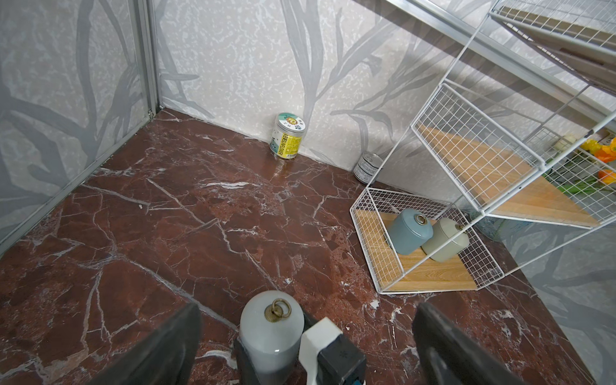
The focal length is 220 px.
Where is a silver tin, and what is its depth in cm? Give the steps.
Pixel: (368, 166)
Edges: (359, 181), (374, 154)
Size in the image = sqrt((374 - 359)^2 + (181 - 154)^2) = 31 px
Actual size: about 9.1 cm
Distance = focal length * actual size / size in the image = 220 * 9.1 / 31 = 64.6 cm
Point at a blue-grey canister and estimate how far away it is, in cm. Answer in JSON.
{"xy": [408, 229], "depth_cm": 45.5}
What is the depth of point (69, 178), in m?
0.398
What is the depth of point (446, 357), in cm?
7.3
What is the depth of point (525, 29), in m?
0.263
